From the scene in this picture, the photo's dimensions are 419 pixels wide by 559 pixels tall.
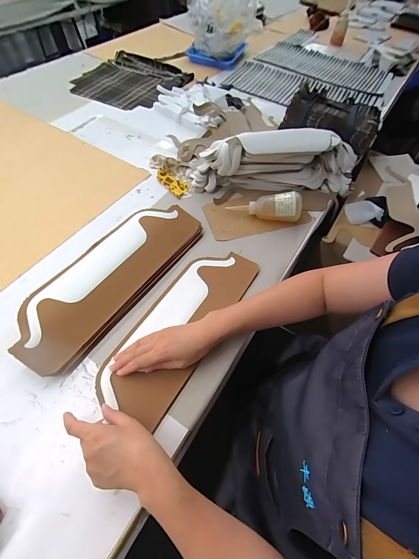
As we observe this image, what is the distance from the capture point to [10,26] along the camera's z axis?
157.6 cm

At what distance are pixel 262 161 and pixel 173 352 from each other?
1.642 feet

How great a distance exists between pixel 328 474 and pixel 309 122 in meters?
0.878

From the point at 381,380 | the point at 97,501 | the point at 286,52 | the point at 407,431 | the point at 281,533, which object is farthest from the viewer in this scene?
the point at 286,52

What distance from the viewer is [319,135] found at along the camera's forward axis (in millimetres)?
654

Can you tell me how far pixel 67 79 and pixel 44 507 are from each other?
1199mm

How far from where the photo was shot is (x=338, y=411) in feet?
0.829

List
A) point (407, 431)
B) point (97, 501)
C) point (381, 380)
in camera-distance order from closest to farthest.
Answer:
point (407, 431), point (381, 380), point (97, 501)

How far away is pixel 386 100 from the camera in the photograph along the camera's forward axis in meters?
1.044

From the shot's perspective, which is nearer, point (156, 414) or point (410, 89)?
point (156, 414)

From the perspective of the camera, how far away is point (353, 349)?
26.6 centimetres

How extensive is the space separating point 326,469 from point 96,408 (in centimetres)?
33.6

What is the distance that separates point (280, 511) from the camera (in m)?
0.367

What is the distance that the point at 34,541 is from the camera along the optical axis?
12.05 inches

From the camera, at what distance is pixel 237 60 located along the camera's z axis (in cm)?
119.9

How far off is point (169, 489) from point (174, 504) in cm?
1.6

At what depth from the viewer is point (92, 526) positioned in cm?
31.2

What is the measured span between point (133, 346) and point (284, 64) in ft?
4.766

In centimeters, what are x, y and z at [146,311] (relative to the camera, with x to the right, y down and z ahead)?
(-12.1, 6.3, 48.5)

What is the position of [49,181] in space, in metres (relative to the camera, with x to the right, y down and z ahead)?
(-0.408, -0.246, 0.663)

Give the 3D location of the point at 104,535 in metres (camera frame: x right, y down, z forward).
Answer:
(-0.133, 0.325, 0.305)

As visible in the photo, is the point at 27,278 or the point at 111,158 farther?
the point at 111,158
